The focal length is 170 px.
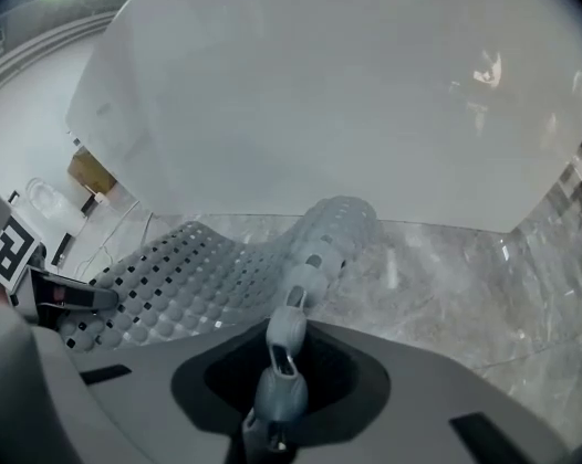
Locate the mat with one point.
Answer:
[280, 378]

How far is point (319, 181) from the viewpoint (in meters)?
0.339

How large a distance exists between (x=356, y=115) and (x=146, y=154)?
1.636 ft

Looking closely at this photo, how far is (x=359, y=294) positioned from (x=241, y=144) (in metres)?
0.370

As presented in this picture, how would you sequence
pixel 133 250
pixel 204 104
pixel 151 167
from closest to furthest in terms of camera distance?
pixel 204 104 < pixel 151 167 < pixel 133 250

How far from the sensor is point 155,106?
0.228 metres

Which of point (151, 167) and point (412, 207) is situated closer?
point (412, 207)

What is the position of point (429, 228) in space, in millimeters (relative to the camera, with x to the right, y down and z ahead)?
(329, -12, 331)

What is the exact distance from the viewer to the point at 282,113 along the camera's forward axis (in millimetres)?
235

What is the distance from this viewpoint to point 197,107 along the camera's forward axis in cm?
23.5

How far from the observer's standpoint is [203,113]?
24.5 cm

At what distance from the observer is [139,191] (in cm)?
50.7

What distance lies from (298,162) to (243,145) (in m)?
0.111

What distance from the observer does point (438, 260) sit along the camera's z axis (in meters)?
0.289

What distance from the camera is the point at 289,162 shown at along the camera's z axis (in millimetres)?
316

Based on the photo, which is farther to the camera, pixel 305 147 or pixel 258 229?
pixel 258 229

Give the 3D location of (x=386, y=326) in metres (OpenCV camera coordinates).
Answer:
(0.176, 0.172, 0.256)

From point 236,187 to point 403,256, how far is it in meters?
0.420
